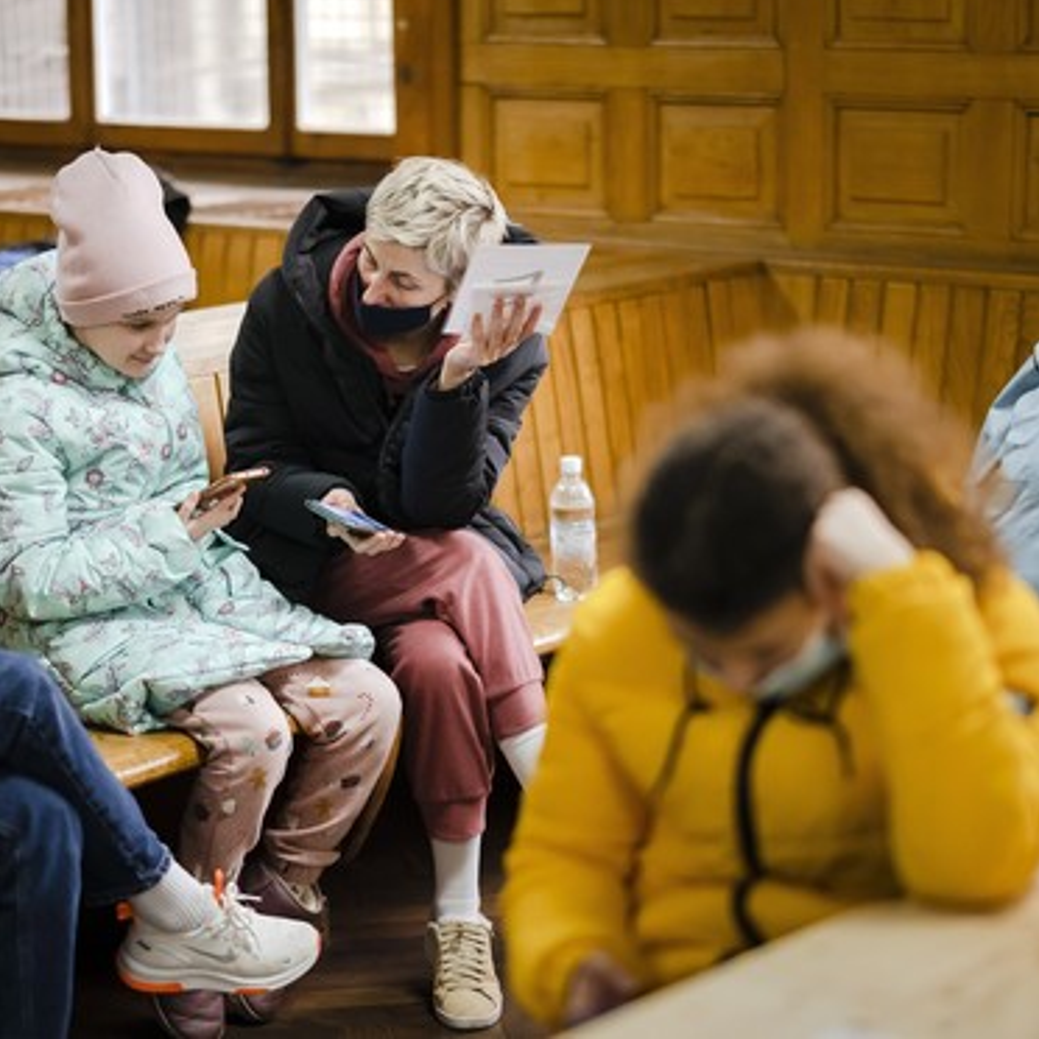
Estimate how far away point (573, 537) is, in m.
4.785
